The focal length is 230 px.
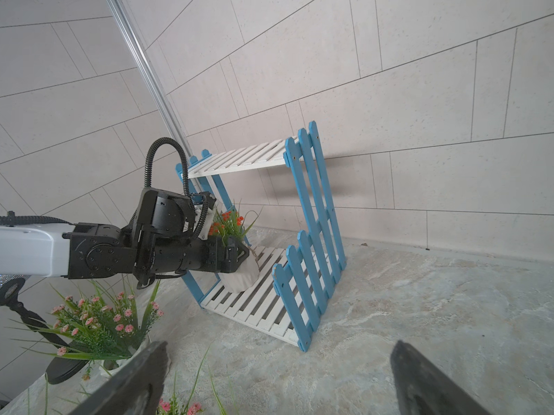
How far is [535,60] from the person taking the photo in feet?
0.996

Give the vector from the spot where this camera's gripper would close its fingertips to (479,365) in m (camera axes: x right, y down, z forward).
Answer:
(0.260, 0.135, 0.195)

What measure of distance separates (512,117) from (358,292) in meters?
0.347

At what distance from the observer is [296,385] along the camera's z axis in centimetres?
34.2

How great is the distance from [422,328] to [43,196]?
2.997 ft

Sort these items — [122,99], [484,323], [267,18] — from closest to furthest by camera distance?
[484,323], [267,18], [122,99]

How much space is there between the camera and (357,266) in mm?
502

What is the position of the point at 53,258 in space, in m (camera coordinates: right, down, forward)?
(-0.285, 0.061, 0.297)

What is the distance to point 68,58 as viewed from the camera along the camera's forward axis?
26.23 inches

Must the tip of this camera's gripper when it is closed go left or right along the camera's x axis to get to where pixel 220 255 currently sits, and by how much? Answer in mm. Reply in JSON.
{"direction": "left", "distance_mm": 112}

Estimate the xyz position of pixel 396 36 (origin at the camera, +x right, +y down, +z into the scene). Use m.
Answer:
(0.189, -0.250, 0.376)

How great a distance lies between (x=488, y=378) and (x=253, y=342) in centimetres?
34.6

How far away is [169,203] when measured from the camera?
35.6 centimetres

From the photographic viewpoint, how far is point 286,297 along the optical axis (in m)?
0.330

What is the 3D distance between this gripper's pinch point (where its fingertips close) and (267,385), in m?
0.336

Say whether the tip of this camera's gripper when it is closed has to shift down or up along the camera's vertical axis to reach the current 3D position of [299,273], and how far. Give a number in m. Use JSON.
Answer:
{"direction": "down", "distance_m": 0.040}

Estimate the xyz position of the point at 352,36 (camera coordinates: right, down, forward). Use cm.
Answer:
(13.0, -27.3, 41.2)

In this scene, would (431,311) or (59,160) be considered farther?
(59,160)

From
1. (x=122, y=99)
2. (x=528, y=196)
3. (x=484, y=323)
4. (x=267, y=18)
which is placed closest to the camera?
(x=484, y=323)

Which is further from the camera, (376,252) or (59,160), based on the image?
(59,160)

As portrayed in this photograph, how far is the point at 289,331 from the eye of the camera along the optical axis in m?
0.414

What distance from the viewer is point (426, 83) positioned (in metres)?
0.380

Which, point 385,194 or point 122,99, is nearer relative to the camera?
point 385,194

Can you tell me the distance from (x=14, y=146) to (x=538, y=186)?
1084 millimetres

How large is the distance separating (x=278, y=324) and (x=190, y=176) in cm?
31.5

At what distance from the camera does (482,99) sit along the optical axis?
13.72 inches

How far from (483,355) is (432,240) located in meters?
0.233
